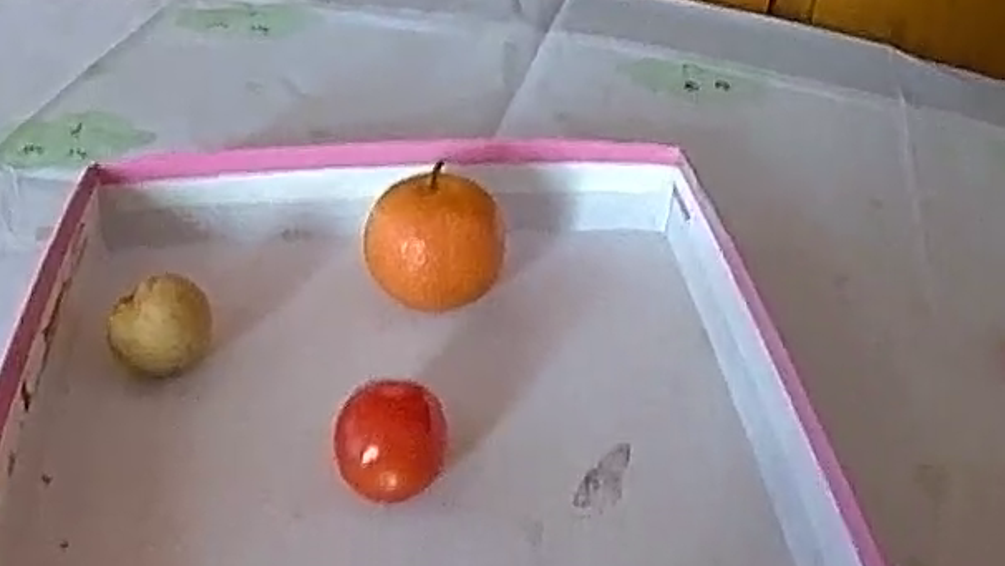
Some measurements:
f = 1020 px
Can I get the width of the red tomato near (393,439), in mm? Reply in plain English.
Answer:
26mm, roughly.
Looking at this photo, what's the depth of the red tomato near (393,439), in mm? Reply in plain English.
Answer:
Its depth is about 222mm.
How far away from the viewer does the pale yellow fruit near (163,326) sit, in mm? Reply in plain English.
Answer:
Roughly 242mm.
